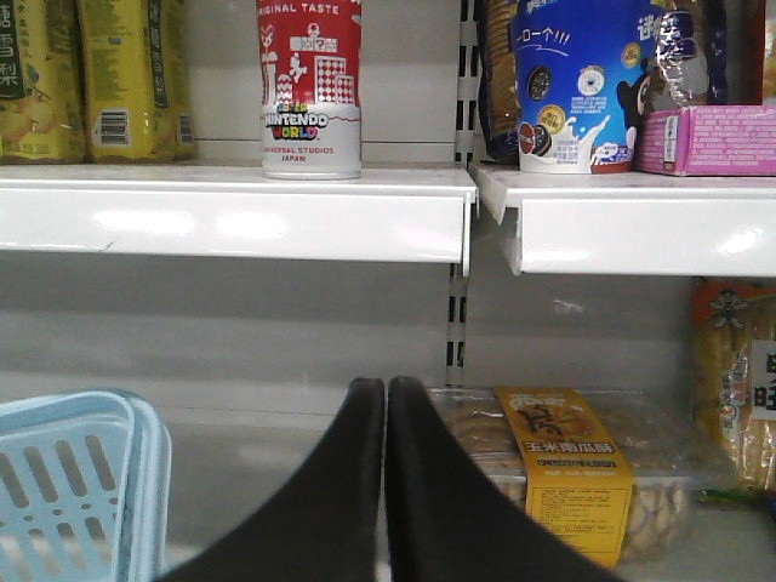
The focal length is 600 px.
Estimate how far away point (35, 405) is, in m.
0.34
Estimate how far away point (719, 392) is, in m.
0.54
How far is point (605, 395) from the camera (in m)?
0.55
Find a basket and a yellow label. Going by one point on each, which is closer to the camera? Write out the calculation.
Basket: pixel (85, 455), depth ~ 35.3 cm
Yellow label: pixel (580, 478), depth ~ 41.7 cm
Comparison: 35.3 < 41.7
Closer to the camera: basket
